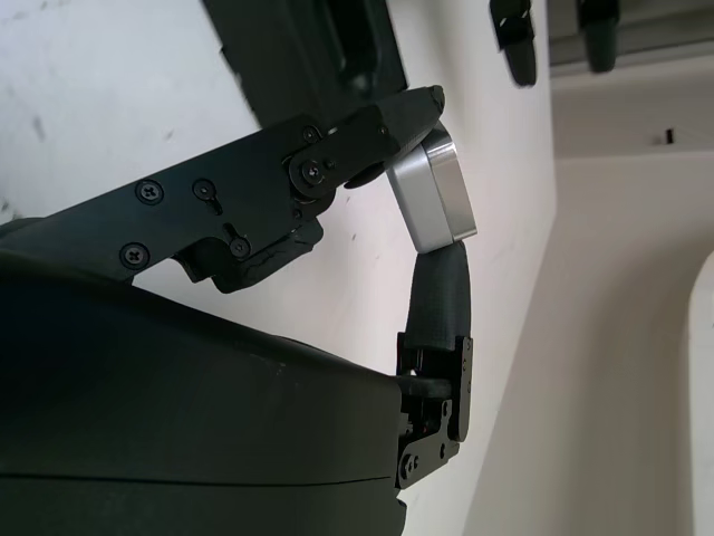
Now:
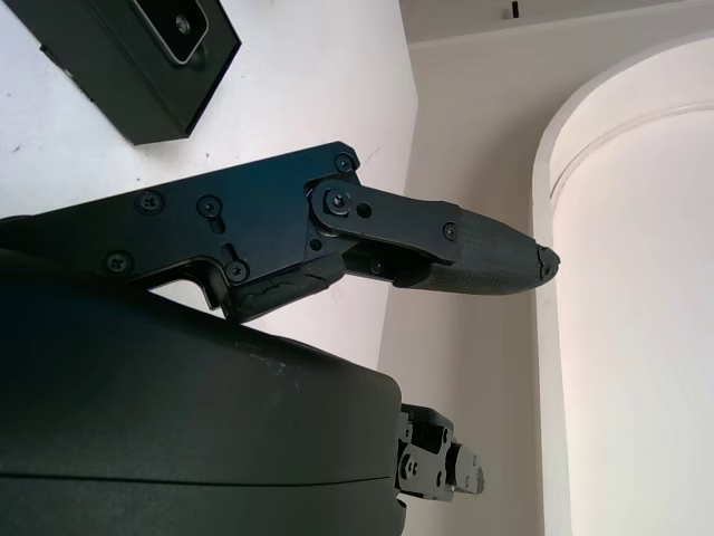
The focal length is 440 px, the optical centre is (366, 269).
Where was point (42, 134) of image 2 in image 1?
[196, 129]
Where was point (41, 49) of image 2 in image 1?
[221, 51]
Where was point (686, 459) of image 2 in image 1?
out of view
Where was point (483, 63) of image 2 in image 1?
[631, 183]
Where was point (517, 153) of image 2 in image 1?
[668, 280]
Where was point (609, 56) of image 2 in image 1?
out of view
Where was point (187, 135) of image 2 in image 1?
hidden
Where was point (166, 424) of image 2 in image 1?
on the gripper
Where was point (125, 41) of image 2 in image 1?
[302, 45]
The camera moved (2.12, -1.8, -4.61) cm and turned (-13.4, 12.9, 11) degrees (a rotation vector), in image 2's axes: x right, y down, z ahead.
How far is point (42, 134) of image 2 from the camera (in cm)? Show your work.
In image 1: (196, 129)
Lens distortion: small
With the camera's turn undone = (196, 129) rotated by (13.4, -12.9, -11) degrees = (-2, 31)
Shift in y = 31 − 134 = -103 px
Pixels from centre = 31 − 269 = -238 px
Depth = (focal length × move down − pixels from centre × move ahead) ÷ shift = (440 × (-1.8) − (-238) × (-4.61)) ÷ (-103) = (-792 − 1097.18) ÷ (-103) = -1889.18 ÷ (-103) = 18.3 cm
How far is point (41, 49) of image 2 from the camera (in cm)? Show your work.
In image 1: (221, 51)
Lens distortion: small
With the camera's turn undone = (221, 51) rotated by (13.4, -12.9, -11) degrees = (-3, -84)
Shift in y = -84 − 49 = -133 px
Pixels from centre = -84 − 269 = -353 px
Depth = (focal length × move down − pixels from centre × move ahead) ÷ shift = (440 × (-1.8) − (-353) × (-4.61)) ÷ (-133) = (-792 − 1627.33) ÷ (-133) = -2419.33 ÷ (-133) = 18.2 cm
